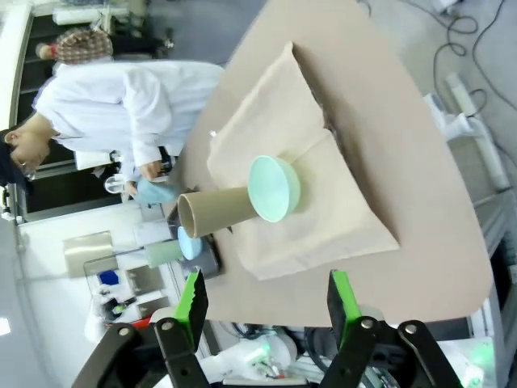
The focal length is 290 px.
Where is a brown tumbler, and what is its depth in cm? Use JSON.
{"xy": [207, 212], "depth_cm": 52.6}
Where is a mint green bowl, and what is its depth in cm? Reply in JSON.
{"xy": [273, 181], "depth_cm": 51.4}
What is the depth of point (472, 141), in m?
0.967
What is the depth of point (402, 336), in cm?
8.9
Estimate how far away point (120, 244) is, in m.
4.311
